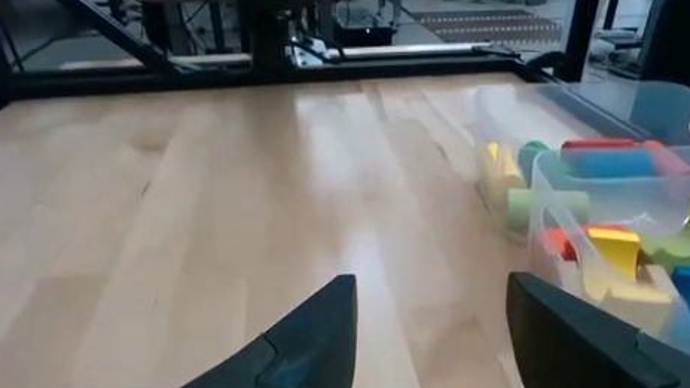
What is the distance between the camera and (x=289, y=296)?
0.317m

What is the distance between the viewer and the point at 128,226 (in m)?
0.398

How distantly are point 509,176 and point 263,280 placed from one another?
0.695 ft

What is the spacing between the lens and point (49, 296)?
0.329m

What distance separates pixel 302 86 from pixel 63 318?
1.532 ft

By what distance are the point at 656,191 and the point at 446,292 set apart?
6.59 inches

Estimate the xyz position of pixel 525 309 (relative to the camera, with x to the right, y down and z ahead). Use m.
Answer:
(0.035, 0.022, 0.090)

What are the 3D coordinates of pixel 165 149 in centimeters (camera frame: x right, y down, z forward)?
(-18.5, -4.5, 52.4)

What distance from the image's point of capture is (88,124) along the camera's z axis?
1.963ft

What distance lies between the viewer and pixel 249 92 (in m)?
0.685

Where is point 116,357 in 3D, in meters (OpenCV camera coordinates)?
(-0.129, 0.093, 0.280)

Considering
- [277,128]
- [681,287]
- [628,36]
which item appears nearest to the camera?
[681,287]

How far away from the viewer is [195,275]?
340 millimetres

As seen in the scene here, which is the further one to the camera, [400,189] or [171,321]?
[400,189]

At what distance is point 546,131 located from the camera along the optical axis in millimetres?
533

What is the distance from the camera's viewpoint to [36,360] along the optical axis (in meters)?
0.281

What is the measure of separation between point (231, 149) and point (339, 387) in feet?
1.494

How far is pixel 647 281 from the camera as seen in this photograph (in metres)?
0.261

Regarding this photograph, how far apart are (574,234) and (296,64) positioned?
0.533 metres

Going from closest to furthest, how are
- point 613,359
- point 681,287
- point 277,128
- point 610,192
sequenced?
point 613,359 < point 681,287 < point 610,192 < point 277,128

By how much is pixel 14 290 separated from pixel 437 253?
28.9 centimetres

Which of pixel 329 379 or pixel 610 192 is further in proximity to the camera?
pixel 610 192

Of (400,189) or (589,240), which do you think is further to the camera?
(400,189)
